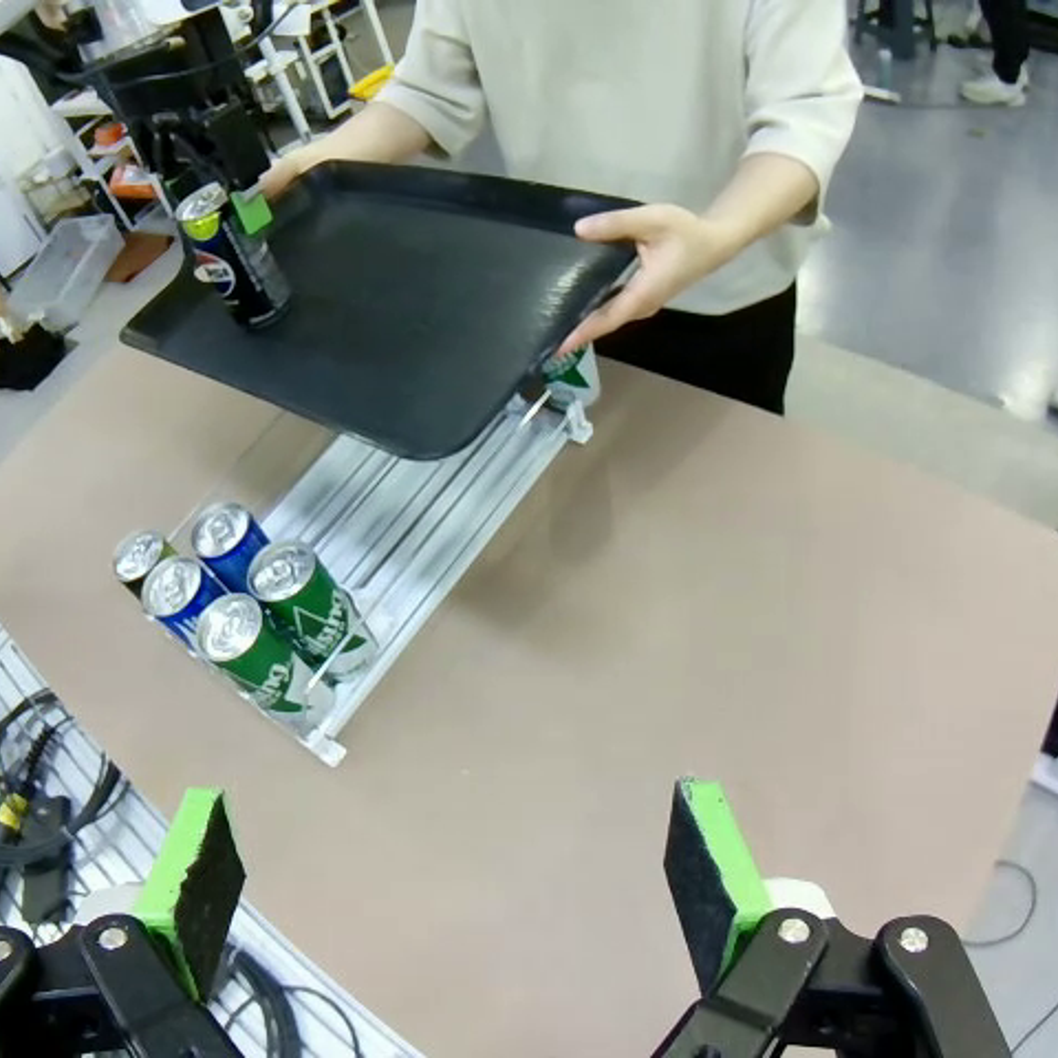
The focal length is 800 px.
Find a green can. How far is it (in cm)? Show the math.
Location: (320, 618)
Opposite edges: (284, 631), (340, 587)
Apparent size = sqrt((340 - 284)**2 + (631 - 587)**2) = 71 px
Physical size ~ 5.1 cm
Depth = focal length * physical size / apparent size = 800 * 5.1 / 71 = 57.5 cm
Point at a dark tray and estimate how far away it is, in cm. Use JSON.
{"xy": [437, 281], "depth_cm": 60.3}
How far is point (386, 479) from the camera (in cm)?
75.7
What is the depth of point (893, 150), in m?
2.330
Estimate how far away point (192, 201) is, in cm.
53.9
